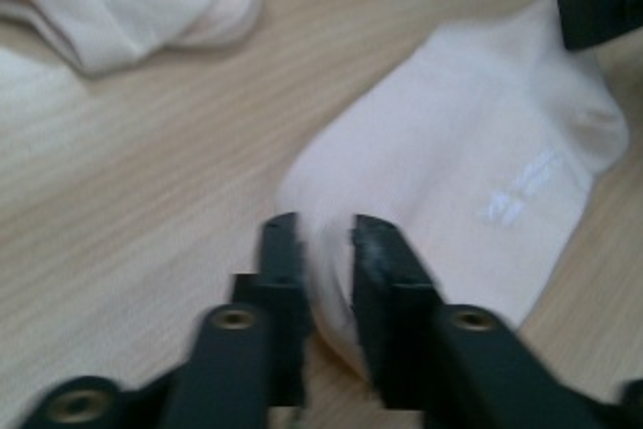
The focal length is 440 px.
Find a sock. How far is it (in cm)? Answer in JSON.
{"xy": [466, 156], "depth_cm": 16.6}
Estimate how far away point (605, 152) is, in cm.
18.4
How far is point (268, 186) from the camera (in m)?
0.148
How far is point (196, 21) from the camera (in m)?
0.165
